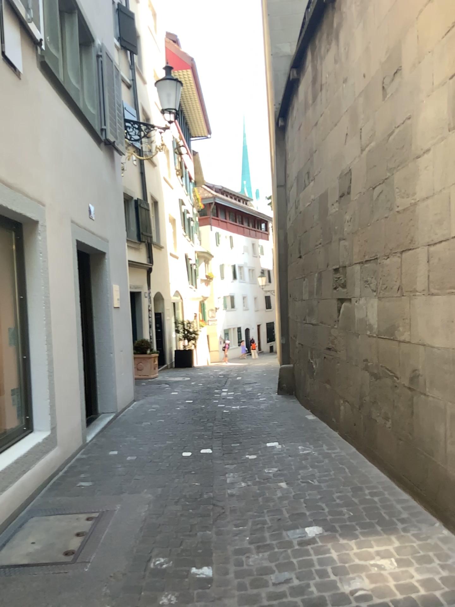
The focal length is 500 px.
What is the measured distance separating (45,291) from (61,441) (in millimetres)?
1261

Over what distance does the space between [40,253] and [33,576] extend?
7.90 ft

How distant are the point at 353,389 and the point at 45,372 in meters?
2.61

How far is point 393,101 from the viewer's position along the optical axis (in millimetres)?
3438

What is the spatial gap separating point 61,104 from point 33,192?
5.07 feet

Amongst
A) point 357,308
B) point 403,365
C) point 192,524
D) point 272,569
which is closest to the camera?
point 272,569

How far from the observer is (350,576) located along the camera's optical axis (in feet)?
7.82

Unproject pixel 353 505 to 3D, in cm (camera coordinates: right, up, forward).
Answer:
(79, -129, 320)

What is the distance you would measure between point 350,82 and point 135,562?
4071 mm

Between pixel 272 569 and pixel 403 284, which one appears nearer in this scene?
pixel 272 569

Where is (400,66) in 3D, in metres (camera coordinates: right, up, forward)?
(1.13, 1.55, 3.32)

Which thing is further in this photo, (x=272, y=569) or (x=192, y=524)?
(x=192, y=524)

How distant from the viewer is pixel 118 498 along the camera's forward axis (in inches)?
140

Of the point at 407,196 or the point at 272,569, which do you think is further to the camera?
the point at 407,196

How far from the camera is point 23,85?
12.7ft

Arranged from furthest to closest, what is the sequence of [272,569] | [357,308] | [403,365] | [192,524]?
[357,308], [403,365], [192,524], [272,569]

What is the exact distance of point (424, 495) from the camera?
120 inches

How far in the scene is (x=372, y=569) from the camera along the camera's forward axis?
2424mm

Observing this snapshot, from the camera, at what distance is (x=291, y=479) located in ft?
12.5

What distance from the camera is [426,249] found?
2.94 meters

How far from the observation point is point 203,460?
14.5 ft

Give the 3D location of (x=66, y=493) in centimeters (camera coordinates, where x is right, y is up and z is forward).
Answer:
(-118, -139, 367)

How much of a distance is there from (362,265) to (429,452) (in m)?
1.71
